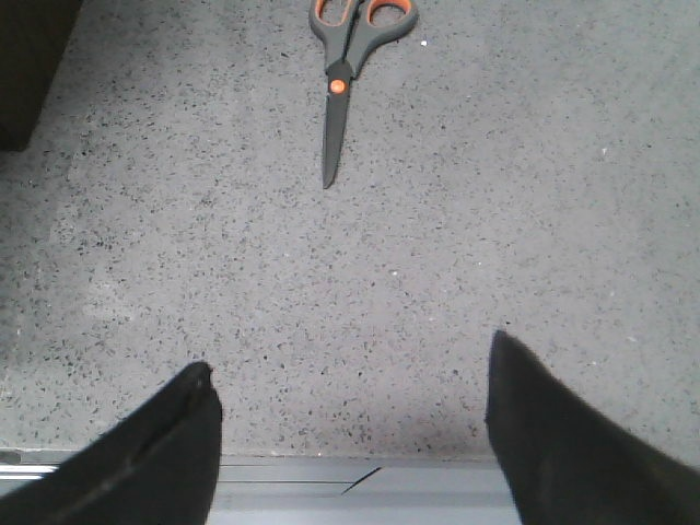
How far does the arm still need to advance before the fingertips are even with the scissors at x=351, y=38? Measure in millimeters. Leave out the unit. 327
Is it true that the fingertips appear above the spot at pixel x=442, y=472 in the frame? Yes
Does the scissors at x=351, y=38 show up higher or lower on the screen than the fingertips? Higher
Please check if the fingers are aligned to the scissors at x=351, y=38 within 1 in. No
